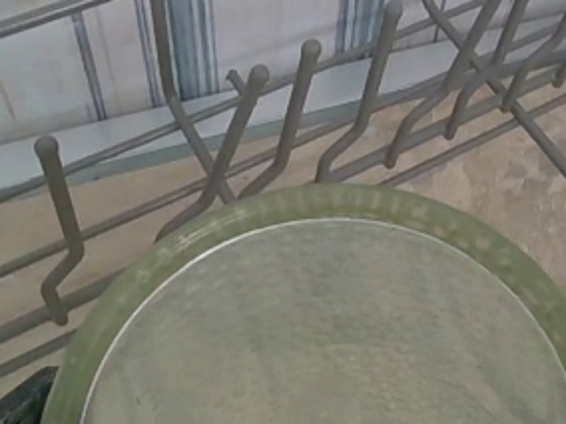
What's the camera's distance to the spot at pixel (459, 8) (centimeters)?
30.6
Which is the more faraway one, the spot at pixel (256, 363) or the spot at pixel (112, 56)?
spot at pixel (112, 56)
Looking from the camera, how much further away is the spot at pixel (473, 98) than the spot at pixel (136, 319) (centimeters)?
23.3
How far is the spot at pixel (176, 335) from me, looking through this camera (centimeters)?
9.4
